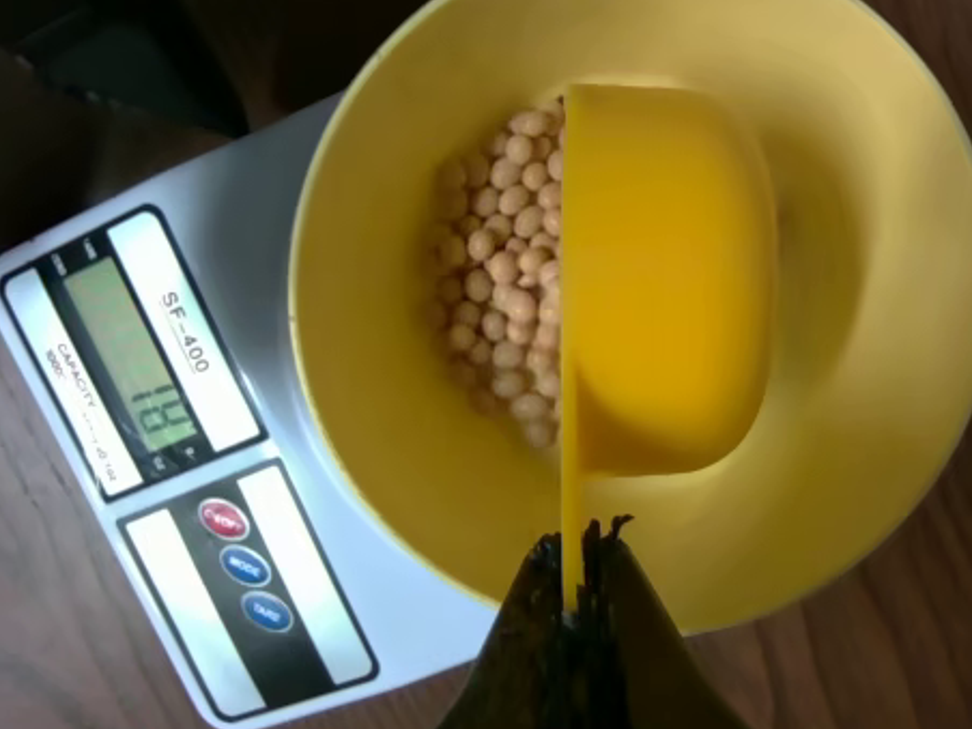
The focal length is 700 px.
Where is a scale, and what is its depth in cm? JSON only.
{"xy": [302, 618], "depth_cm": 19.5}
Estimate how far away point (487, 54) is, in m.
0.131
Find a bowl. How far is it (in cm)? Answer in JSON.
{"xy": [751, 527], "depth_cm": 14.7}
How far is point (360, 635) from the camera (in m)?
0.195
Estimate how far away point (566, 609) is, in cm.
7.5
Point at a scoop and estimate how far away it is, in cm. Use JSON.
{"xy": [665, 278], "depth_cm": 10.9}
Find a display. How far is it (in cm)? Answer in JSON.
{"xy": [97, 289], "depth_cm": 18.5}
